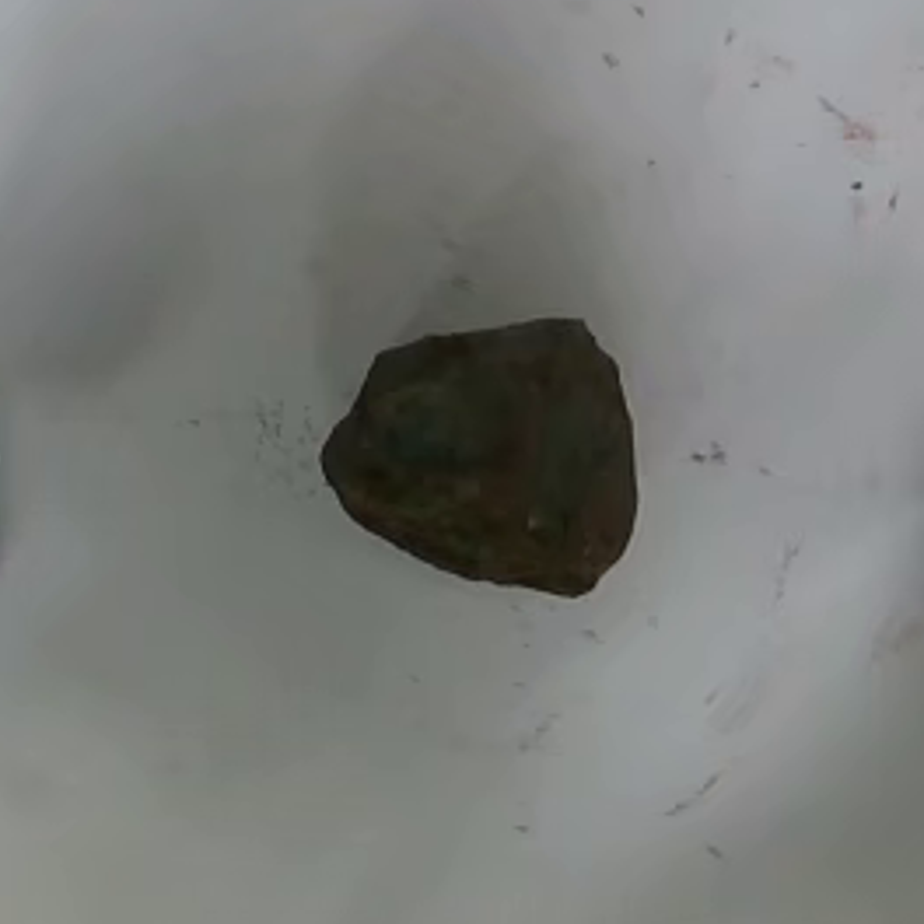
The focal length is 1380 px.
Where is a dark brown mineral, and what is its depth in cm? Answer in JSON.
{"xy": [481, 453], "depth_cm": 10.4}
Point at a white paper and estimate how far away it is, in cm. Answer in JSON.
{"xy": [285, 880], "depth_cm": 14.9}
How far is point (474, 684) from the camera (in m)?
0.136
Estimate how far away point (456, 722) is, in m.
0.138
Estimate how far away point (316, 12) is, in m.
0.106
